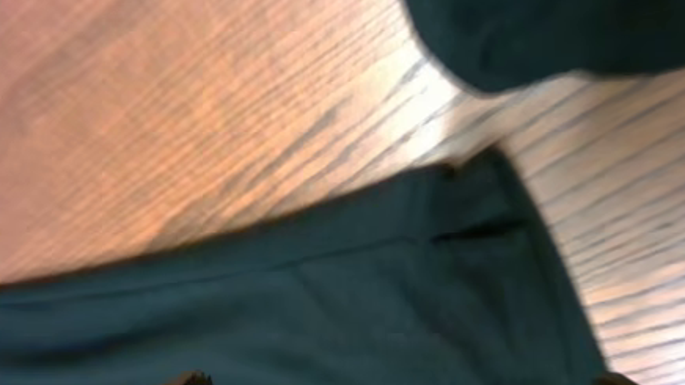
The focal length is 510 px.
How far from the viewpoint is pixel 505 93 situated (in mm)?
188

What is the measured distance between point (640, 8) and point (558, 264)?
0.327 ft

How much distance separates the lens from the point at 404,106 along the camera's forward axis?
206mm

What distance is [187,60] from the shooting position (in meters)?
0.24

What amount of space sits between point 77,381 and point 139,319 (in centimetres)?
8.4

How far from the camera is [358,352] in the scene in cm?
25.4

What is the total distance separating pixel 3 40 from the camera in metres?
0.27

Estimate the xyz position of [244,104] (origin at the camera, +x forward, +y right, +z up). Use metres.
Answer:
(0.235, -0.043, 0.039)

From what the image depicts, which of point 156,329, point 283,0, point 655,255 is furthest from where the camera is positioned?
point 156,329

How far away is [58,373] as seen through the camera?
35.2 cm

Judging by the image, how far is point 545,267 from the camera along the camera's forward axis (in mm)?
203

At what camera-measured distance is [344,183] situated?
0.746 feet

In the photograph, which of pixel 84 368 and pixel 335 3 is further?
pixel 84 368

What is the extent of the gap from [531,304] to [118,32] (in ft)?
0.73

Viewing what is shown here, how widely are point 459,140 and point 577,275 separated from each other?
7.4cm

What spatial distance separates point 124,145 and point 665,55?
0.24 metres

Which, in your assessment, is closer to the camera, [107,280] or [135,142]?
[135,142]

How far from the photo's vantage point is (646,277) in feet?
0.62

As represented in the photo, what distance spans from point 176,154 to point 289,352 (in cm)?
11.6

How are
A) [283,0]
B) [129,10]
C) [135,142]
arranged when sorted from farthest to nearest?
[135,142] > [129,10] > [283,0]

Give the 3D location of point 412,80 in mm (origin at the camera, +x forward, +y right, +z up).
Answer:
(201, 28, 44)

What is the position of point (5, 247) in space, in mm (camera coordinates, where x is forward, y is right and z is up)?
(330, -203, -34)

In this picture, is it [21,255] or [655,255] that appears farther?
[21,255]
